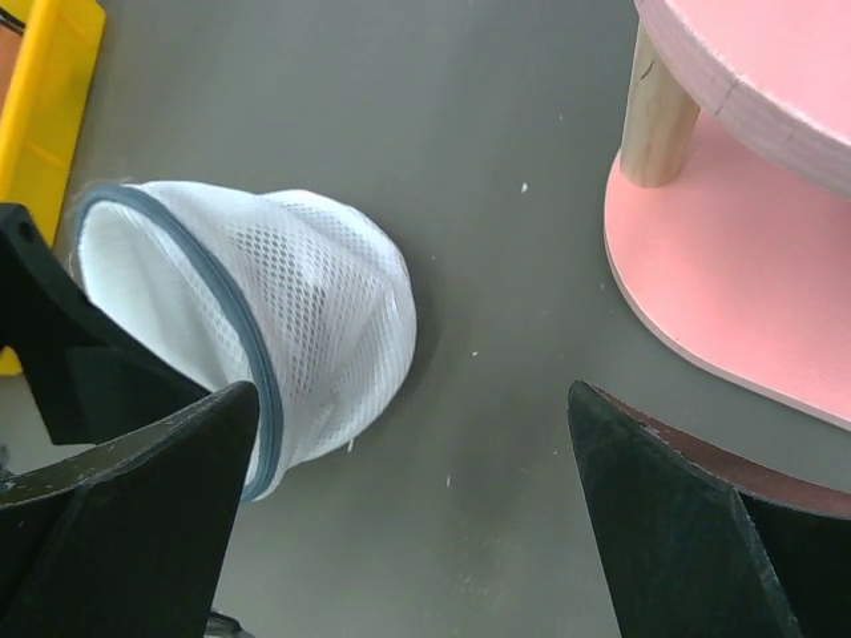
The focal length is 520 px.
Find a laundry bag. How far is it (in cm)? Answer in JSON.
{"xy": [279, 291], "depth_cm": 22.6}
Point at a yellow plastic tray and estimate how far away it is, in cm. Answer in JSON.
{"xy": [55, 67], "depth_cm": 41.8}
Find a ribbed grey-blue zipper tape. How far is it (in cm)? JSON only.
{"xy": [217, 278], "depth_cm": 20.2}
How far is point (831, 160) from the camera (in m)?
0.095
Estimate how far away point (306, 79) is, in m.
0.390
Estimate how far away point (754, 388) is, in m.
0.237
